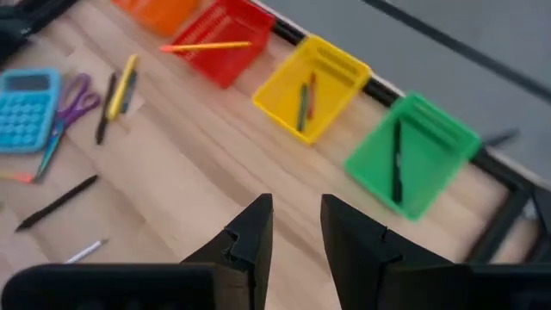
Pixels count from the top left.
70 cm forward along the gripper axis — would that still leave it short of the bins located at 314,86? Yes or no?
No
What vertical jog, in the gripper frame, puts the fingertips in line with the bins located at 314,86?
Up: 0.1 cm
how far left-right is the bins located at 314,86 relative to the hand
Right: 5.8 cm
